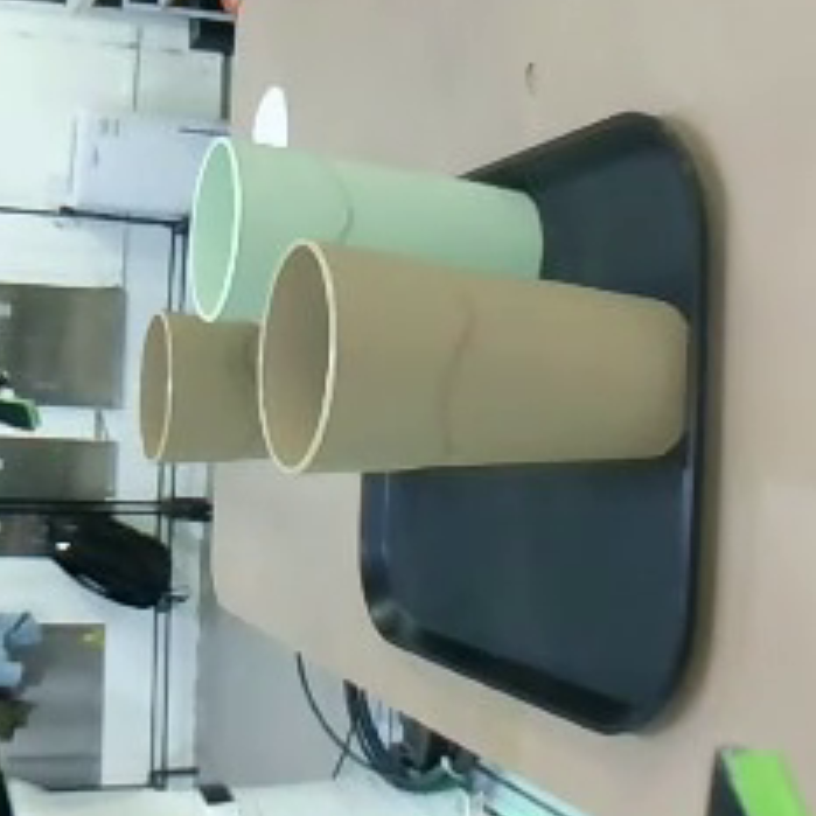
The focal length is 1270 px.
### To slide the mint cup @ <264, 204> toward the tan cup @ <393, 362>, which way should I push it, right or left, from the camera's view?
right

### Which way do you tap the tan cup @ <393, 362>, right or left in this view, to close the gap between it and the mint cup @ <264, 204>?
left

